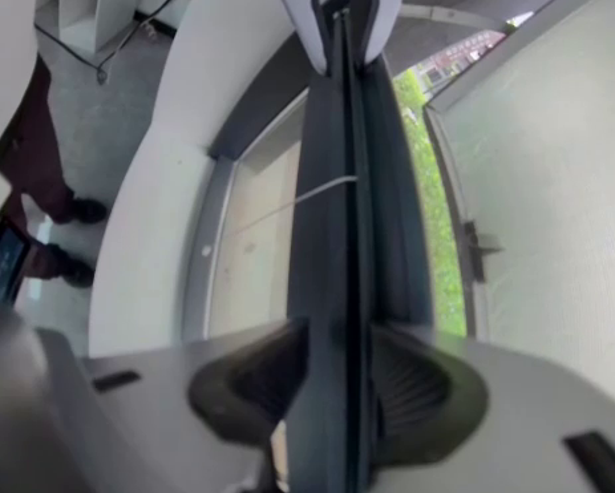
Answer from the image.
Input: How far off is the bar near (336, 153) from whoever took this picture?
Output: Roughly 14.2 centimetres.
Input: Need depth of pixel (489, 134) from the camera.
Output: Estimated at 28.0 centimetres.
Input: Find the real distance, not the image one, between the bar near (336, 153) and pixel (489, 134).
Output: They're about 41.6 centimetres apart.
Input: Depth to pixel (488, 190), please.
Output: Maybe 29.2 centimetres.
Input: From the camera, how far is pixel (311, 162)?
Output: Pixel (311, 162) sits about 18.6 centimetres away.
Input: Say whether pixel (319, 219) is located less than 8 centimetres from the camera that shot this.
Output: No.
